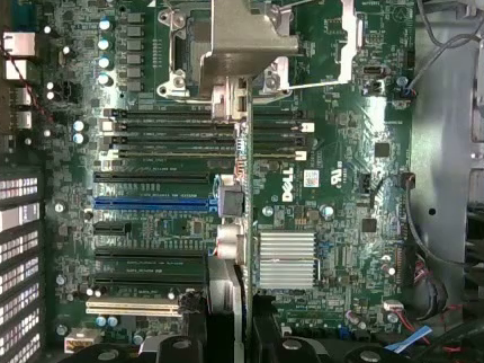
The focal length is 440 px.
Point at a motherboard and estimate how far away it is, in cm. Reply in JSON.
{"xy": [265, 171], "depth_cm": 34.3}
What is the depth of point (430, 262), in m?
0.34
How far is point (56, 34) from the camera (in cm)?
34.5
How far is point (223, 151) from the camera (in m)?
0.34
